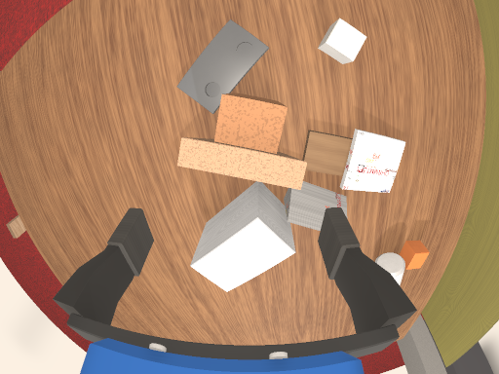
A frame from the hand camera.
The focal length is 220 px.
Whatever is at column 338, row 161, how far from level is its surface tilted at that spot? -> 0 deg.
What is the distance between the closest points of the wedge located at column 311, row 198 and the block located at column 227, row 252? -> 0.5 cm.
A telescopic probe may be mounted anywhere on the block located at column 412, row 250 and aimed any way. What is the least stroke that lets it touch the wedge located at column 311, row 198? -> 15.5 cm.
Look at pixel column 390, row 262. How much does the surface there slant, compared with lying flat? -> 90 deg.
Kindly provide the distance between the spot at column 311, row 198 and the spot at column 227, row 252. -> 11.7 cm.
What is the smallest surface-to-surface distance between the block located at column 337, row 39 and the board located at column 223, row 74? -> 5.3 cm.
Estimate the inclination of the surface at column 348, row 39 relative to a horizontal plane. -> 0 deg.
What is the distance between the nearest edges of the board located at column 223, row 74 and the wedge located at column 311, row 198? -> 11.9 cm.
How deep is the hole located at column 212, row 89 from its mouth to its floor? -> 0.5 cm.
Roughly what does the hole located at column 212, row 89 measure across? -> 1.7 cm.
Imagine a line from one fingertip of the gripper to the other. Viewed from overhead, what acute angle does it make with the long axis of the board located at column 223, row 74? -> 50 deg.
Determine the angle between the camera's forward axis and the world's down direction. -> 25 deg.
